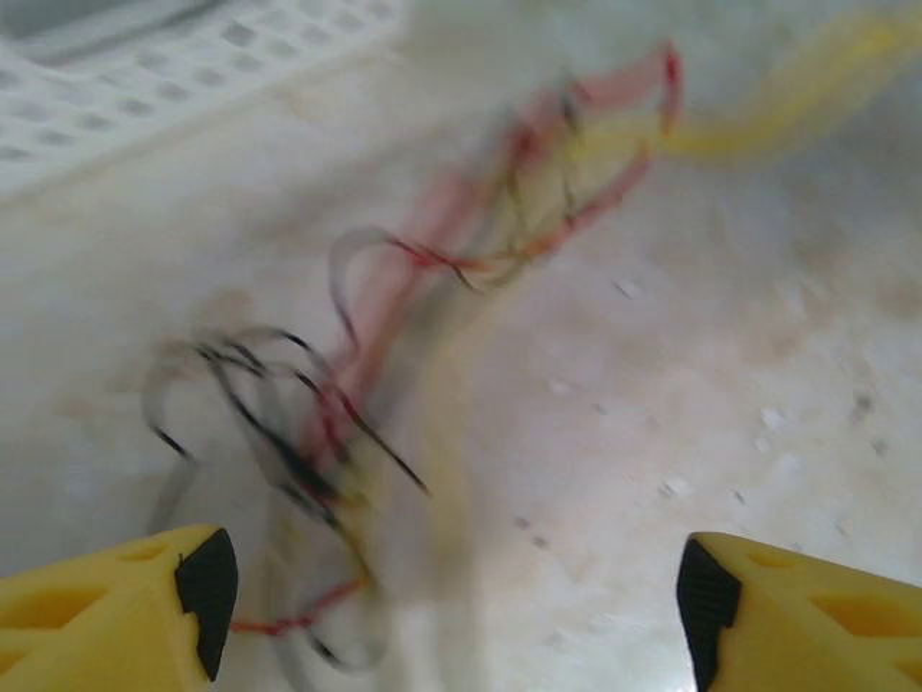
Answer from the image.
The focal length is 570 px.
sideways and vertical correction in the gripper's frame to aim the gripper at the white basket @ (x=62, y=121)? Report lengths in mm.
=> It's 136 mm left and 58 mm up.
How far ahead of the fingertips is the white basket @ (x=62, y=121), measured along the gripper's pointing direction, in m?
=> Around 0.138 m to go.
